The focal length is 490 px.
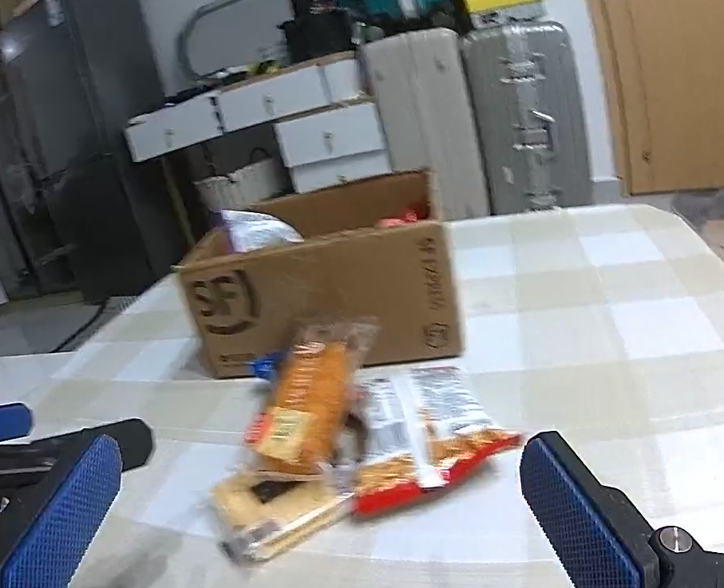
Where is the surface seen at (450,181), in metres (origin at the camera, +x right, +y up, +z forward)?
(0.294, 0.368, 1.568)

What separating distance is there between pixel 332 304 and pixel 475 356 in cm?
10.7

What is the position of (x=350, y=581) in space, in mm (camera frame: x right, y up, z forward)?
(-3, -130, 195)

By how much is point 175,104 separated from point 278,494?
1783 millimetres

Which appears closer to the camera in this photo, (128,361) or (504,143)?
(128,361)

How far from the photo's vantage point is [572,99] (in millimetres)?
1344

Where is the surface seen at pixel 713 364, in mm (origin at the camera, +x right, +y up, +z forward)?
(231, -44, 258)

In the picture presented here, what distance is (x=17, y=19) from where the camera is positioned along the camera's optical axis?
1.555m

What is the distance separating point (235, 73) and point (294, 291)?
166.7cm

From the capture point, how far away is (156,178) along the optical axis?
6.394ft

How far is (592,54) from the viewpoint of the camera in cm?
171.5

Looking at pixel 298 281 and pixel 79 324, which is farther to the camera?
pixel 79 324

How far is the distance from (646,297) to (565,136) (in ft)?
4.052

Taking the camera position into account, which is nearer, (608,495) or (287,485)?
(608,495)

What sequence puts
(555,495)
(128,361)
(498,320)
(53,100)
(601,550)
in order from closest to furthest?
(601,550)
(555,495)
(498,320)
(128,361)
(53,100)

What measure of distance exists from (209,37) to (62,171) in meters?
0.908

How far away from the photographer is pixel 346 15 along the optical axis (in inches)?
58.74

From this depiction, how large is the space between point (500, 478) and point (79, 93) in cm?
211.1

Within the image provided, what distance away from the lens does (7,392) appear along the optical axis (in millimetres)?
656

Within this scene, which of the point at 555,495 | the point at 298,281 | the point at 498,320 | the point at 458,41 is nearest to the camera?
the point at 555,495

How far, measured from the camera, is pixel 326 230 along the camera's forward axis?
0.477 metres

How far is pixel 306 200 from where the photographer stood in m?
0.470

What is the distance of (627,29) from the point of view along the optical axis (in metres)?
1.628
